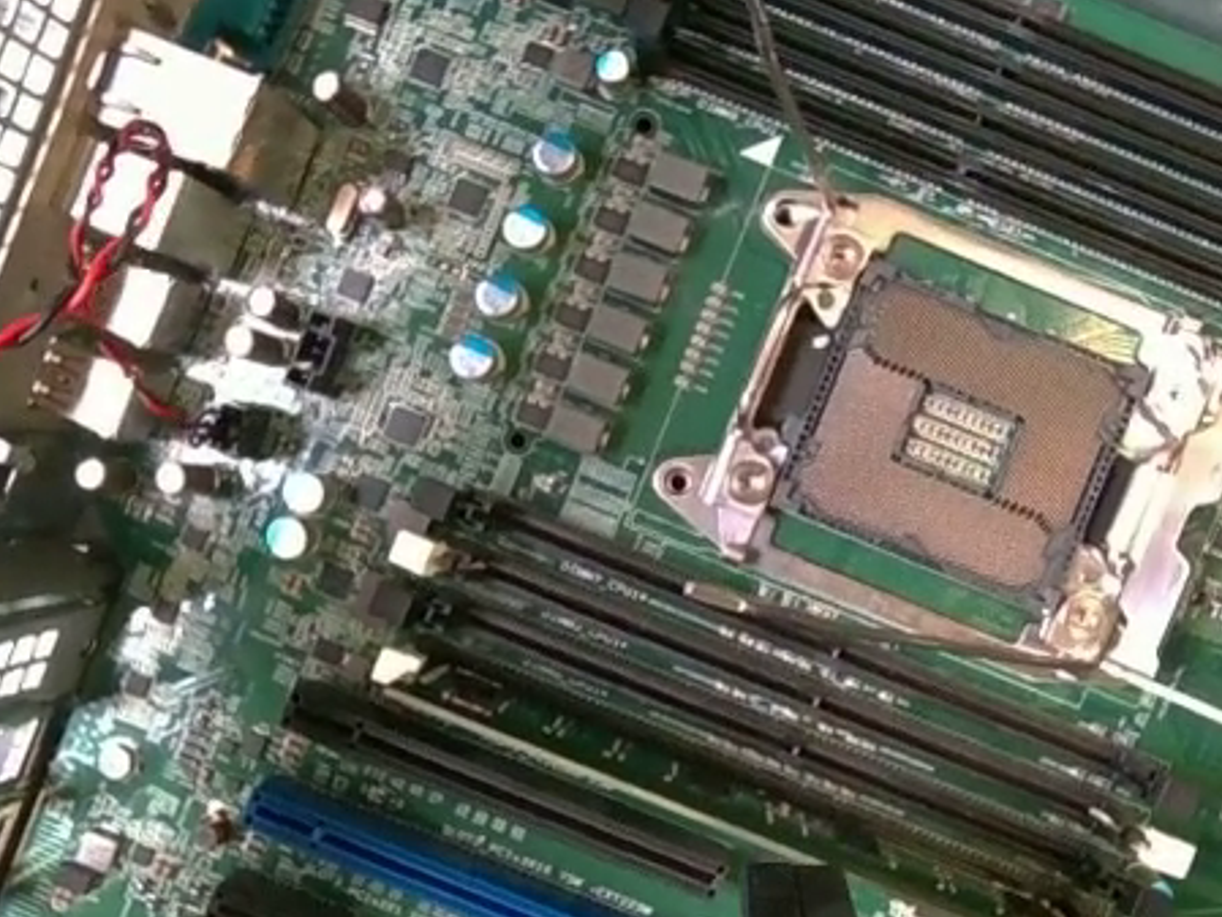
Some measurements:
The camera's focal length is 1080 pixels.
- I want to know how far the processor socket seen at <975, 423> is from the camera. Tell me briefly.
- Roughly 20.9 cm from the viewpoint.
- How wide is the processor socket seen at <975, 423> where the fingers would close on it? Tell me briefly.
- Something like 8.7 cm.
